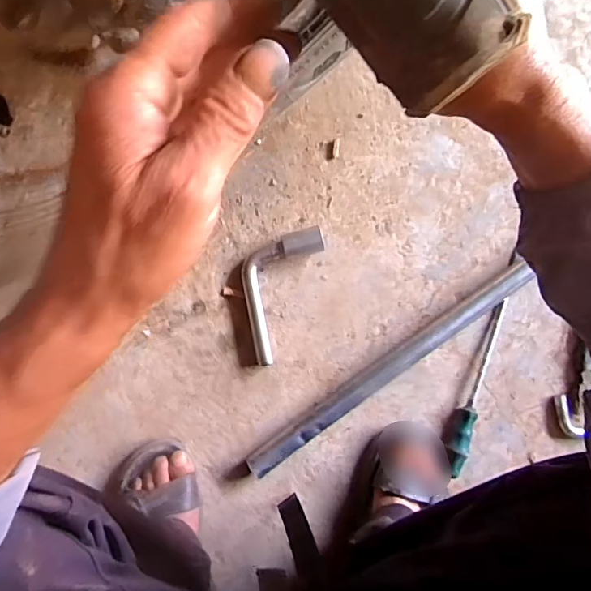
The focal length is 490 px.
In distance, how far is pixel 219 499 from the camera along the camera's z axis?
2.235 ft

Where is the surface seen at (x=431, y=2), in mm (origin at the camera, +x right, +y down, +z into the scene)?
(50, -107, 179)

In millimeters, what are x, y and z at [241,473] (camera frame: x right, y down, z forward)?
(-75, 244, 680)

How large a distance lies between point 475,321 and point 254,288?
1.088 ft

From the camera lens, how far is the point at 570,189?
10.71 inches

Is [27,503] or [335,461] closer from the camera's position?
[27,503]

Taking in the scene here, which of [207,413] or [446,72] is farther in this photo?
[207,413]

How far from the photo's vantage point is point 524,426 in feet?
2.482

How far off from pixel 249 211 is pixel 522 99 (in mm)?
467

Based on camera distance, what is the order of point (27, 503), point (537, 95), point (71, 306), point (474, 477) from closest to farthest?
1. point (71, 306)
2. point (537, 95)
3. point (27, 503)
4. point (474, 477)

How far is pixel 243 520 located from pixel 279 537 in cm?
5.4

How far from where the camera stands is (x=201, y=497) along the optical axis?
2.201 feet

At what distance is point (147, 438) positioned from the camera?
0.659 meters

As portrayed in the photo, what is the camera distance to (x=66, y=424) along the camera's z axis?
624mm

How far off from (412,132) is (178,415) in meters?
0.531

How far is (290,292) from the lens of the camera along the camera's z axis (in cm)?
69.2

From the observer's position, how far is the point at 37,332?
0.186 m

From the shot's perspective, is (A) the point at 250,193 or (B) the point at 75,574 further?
(A) the point at 250,193

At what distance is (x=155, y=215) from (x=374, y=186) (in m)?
0.584

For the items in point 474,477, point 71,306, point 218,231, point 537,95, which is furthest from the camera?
point 474,477

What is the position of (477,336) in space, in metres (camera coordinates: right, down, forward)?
(0.268, 0.060, 0.741)

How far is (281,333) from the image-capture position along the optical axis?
699 millimetres

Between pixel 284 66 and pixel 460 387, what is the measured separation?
0.653 metres
